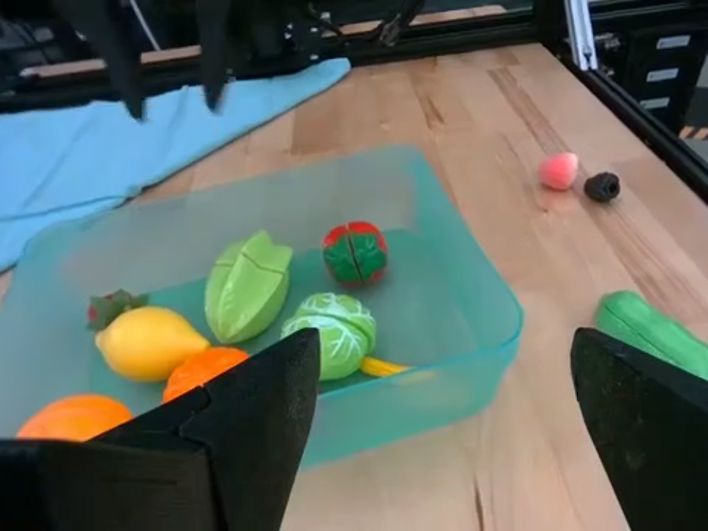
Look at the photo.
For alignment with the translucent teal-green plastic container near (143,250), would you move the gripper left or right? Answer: left
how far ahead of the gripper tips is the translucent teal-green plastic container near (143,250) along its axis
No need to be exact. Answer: 21 centimetres
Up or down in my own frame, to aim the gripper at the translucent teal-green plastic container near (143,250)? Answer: down
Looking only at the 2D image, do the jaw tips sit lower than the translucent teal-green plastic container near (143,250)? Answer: yes
